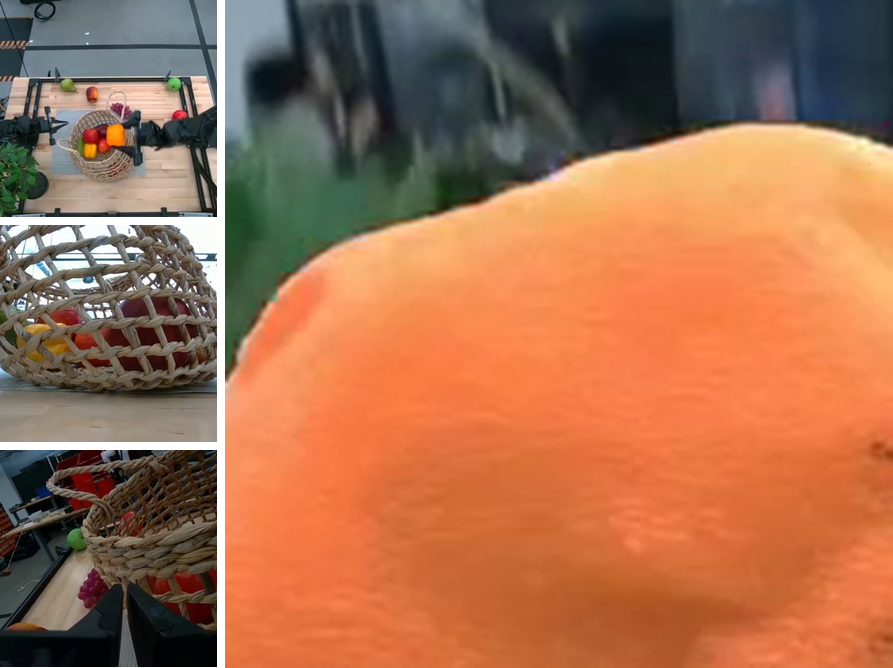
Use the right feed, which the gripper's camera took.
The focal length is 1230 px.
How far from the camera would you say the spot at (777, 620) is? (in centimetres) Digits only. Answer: 6.8
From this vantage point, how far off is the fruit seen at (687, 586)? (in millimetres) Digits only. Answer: 68
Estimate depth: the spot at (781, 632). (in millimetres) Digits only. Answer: 68
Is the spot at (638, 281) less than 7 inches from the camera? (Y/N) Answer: Y.
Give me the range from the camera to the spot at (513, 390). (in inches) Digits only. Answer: 2.8
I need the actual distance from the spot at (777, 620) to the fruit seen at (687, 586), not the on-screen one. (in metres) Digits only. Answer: 0.005
